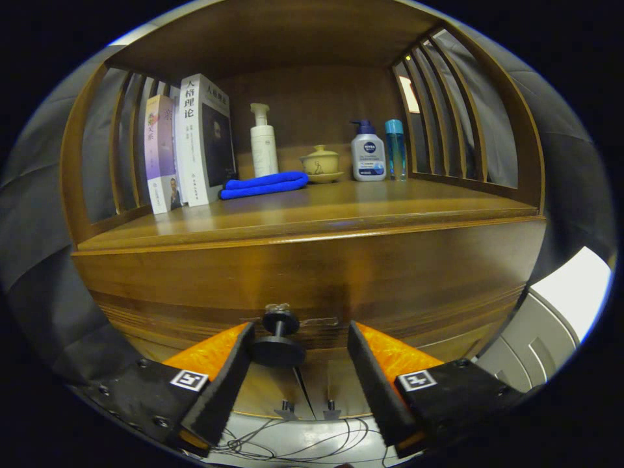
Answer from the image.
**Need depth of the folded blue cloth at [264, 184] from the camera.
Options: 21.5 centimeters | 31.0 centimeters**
31.0 centimeters

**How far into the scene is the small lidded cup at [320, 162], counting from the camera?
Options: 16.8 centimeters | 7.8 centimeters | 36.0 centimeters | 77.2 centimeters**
36.0 centimeters

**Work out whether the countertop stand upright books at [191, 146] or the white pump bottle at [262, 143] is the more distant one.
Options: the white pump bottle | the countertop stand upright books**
the white pump bottle

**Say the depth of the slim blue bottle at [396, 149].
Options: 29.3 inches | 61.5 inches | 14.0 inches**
14.0 inches

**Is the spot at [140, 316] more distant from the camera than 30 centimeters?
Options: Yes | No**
No

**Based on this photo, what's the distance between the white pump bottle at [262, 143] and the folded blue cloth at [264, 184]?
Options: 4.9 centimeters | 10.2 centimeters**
10.2 centimeters

